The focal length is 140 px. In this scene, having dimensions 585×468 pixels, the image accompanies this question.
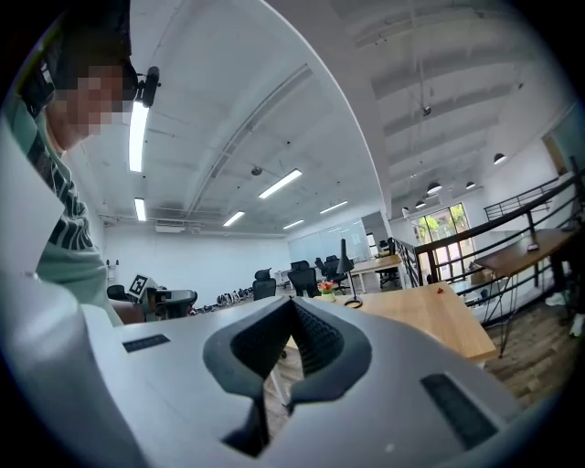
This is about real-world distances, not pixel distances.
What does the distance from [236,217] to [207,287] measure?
116.90 inches

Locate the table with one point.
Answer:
[430,320]

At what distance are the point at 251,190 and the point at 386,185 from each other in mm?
3835

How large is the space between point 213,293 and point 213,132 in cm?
517.1

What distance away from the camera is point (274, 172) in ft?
12.415

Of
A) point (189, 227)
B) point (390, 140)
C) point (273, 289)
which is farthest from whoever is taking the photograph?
point (189, 227)

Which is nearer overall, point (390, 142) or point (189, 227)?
point (390, 142)

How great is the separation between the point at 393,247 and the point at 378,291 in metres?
1.110

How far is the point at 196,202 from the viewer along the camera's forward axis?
12.646 ft

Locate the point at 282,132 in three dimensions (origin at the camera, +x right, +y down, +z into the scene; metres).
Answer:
(-0.230, -2.075, 2.478)

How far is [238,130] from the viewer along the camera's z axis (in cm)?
195.5

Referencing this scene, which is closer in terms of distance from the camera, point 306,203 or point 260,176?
point 260,176

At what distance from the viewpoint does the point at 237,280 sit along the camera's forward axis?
18.073ft

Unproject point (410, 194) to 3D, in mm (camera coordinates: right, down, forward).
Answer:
(6586, -2188, 6316)

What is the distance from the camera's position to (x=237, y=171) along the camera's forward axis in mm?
3323

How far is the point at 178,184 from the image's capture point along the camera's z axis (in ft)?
9.340

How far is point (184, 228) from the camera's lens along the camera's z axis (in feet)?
13.318

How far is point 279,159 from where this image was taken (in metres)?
3.286
